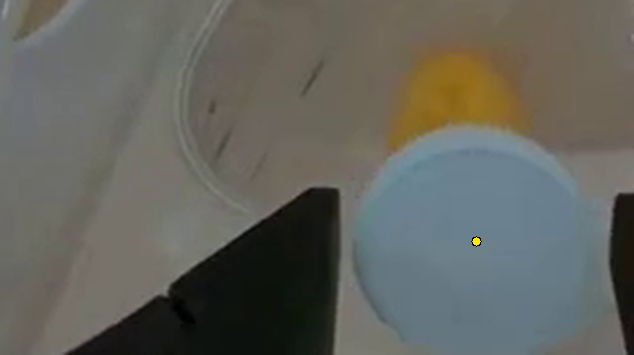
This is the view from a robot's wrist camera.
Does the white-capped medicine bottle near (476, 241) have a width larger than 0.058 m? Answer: No
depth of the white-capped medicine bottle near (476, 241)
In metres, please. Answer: I'd say 0.088 m.
